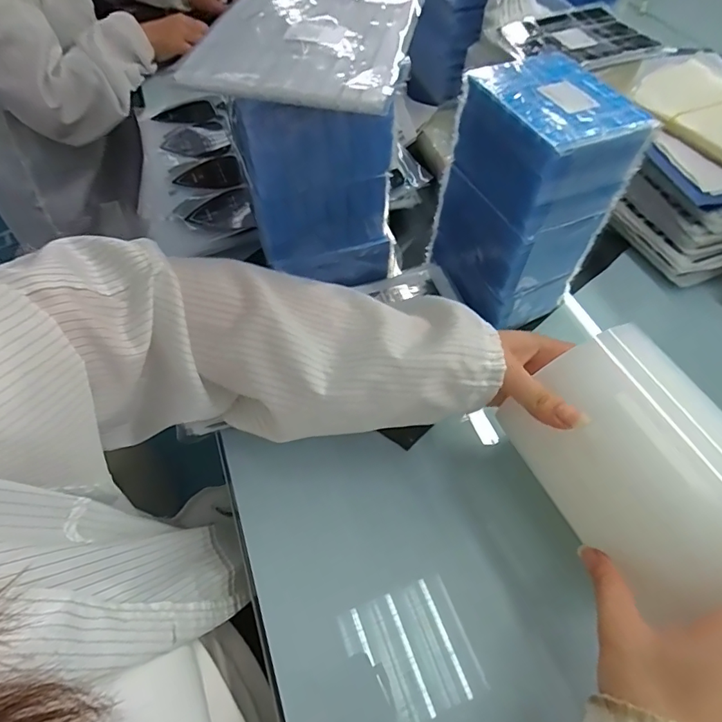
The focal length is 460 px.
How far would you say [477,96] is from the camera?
14.05 inches

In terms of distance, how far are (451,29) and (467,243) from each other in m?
0.30

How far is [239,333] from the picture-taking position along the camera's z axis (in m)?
0.31

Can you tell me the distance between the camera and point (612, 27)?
18.57 inches

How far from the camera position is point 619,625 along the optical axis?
246 millimetres

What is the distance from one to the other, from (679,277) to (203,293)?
0.49 m

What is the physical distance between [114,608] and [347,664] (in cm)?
26.9

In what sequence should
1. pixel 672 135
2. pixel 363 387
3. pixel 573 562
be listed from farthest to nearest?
pixel 672 135, pixel 573 562, pixel 363 387

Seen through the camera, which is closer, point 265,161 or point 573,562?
point 265,161

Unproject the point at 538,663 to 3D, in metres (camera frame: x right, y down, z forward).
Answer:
(0.147, 0.251, 0.382)

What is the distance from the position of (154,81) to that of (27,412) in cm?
70.2

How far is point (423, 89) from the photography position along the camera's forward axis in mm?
616

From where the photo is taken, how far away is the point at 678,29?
88.1 cm

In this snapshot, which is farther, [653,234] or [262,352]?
[653,234]

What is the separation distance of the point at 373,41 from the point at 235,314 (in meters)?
0.21

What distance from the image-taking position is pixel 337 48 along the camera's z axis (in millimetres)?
303

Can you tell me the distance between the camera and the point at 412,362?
0.29m

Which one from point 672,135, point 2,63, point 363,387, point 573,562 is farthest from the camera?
point 2,63

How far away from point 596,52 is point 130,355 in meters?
0.49

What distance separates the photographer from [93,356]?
27.4 centimetres

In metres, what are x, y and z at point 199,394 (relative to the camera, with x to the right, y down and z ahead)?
(-0.115, 0.024, 0.328)

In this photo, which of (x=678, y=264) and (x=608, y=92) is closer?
(x=608, y=92)

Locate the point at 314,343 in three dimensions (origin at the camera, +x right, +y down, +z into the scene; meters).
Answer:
(-0.032, -0.012, 0.311)
